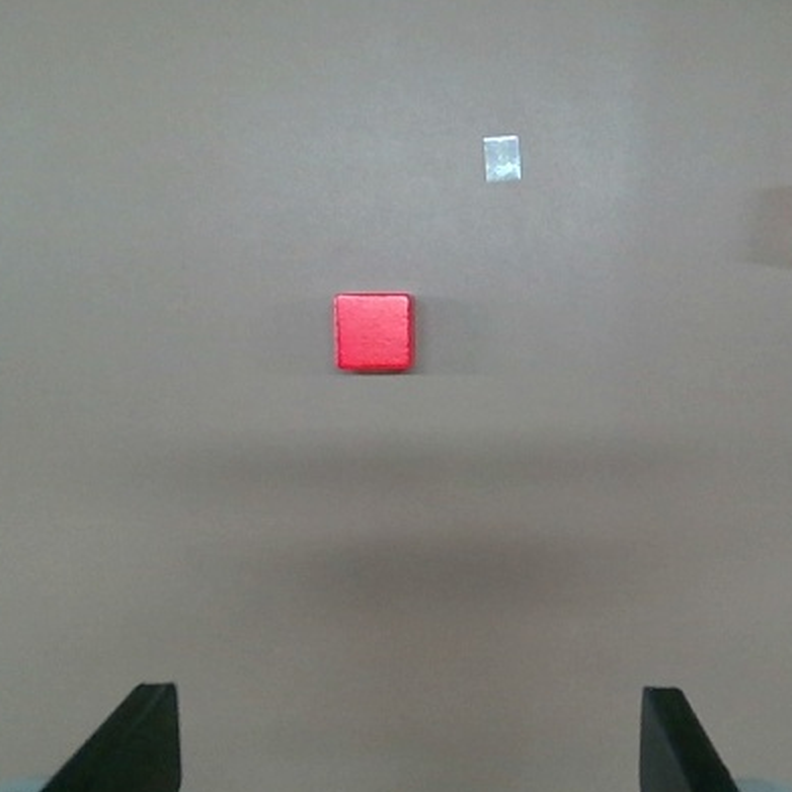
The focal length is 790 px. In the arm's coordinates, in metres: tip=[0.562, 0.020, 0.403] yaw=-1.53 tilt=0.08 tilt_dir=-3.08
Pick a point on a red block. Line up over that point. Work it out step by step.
Red block: at (371, 323)
Going straight down, the gripper lands at: (446, 396)
Error right in the picture ≈ -0.047 m
Error up in the picture ≈ 0.057 m
Picture right, in the arm's axes = (cos(yaw), sin(yaw)) = (cos(-1.53), sin(-1.53)) = (0.041, -0.999)
Picture up, in the arm's axes = (-sin(yaw), cos(yaw)) = (0.999, 0.041)
Move = error right × picture right + error up × picture up = -0.047 × (0.041, -0.999) + 0.057 × (0.999, 0.041) = (0.055, 0.049) m
New position = tip + move = (0.562, 0.020) + (0.055, 0.049) = (0.617, 0.069) m
Distance to move = √(0.055² + 0.049²) = 0.074 m
Lined up before the move (within 0.02 m)? 0.074 ≥ 0.02, so no
